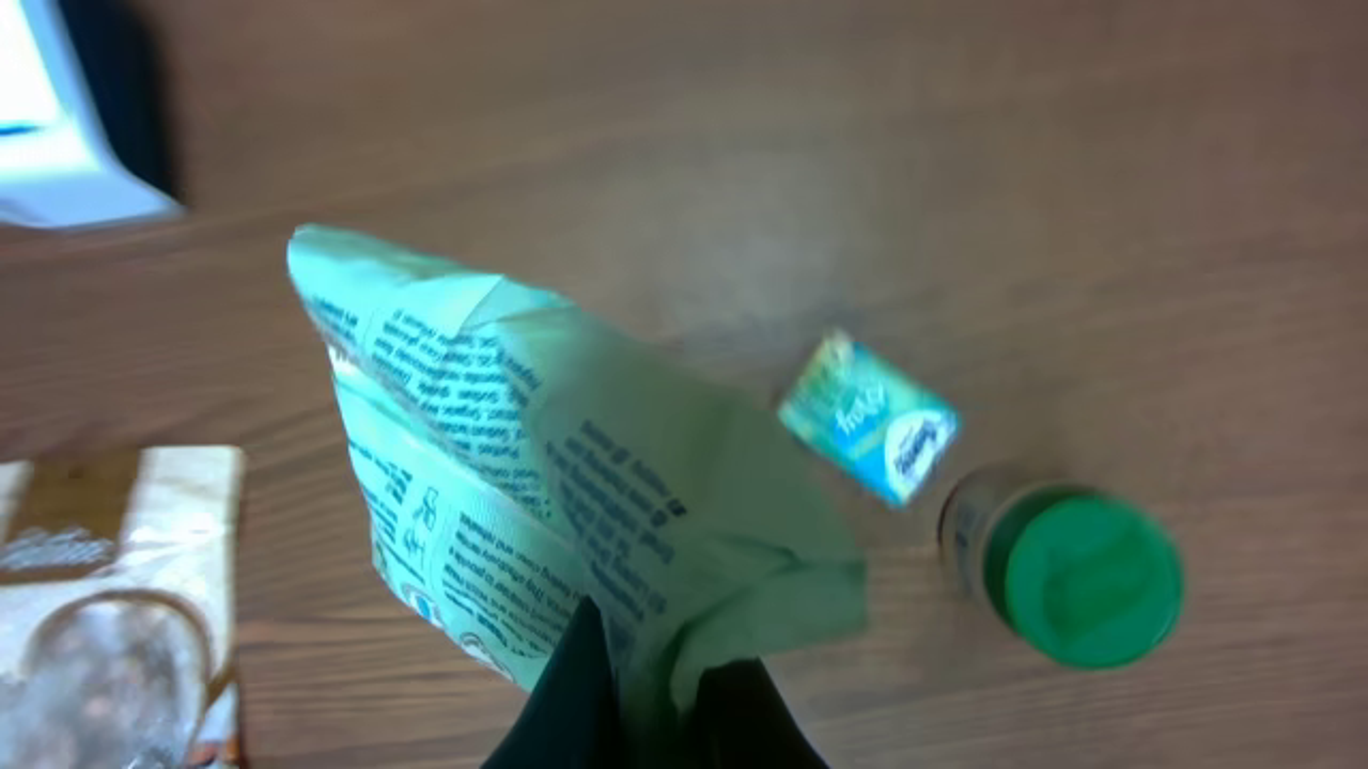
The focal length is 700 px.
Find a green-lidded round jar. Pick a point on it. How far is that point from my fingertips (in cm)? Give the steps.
Where the fingertips would meet: pixel (676, 636), depth ~ 9.5 cm
Green-lidded round jar: pixel (1056, 552), depth ~ 25.7 cm
Forward = object depth - fingertip depth = 25.7 - 9.5 = 16.2 cm
Right of the fingertips ~ 14.1 cm
Down from the fingertips ~ 2.9 cm
Straight-line distance = sqrt(forward**2 + right**2 + down**2) = sqrt(16.2**2 + 14.1**2 + 2.9**2) = 21.7 cm
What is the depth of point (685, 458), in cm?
8.8
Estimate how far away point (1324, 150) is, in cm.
32.9
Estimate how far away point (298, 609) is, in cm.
36.6
